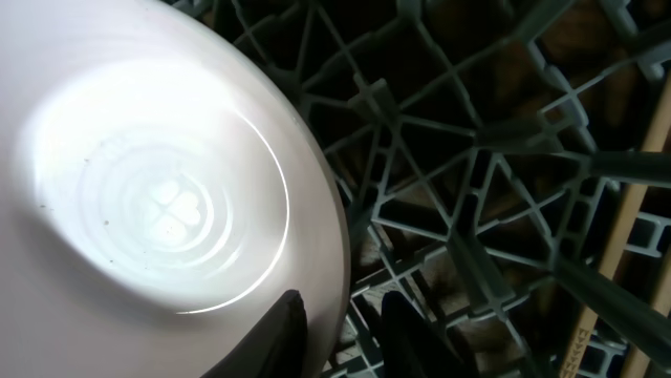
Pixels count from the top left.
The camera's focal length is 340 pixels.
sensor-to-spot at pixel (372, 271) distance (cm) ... 19.8
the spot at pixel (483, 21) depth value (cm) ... 16.9
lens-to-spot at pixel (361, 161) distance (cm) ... 18.7
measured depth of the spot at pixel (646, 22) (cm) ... 15.4
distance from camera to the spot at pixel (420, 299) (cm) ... 19.7
